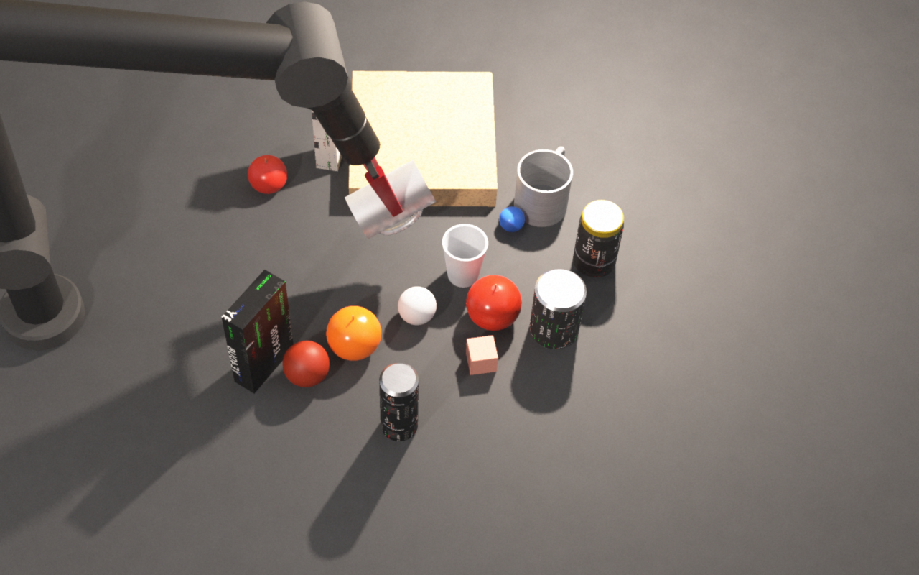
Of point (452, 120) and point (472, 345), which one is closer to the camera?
point (472, 345)

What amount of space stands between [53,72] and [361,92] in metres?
0.529

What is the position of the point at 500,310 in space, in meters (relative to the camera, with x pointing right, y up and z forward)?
(0.060, -0.033, 1.961)

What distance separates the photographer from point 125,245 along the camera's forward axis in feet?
6.829

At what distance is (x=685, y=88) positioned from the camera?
7.566 ft

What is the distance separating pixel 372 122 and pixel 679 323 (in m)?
0.588

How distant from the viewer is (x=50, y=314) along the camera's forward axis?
1.950 metres

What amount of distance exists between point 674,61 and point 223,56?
972mm

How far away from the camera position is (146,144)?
219.6 centimetres

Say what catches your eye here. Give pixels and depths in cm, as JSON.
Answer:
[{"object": "mug", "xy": [406, 196], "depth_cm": 193.0}, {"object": "can", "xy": [557, 308], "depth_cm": 191.2}]

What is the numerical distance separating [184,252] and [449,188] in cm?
41.9

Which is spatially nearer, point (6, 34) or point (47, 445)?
point (6, 34)

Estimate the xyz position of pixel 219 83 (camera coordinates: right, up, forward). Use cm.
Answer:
(-40.5, 34.3, 227.6)

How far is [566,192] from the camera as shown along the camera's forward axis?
2082 mm

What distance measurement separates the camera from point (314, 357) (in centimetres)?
190.6

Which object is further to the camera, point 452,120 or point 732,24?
point 732,24

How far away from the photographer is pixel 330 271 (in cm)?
206.7

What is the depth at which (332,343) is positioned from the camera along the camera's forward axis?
1938mm
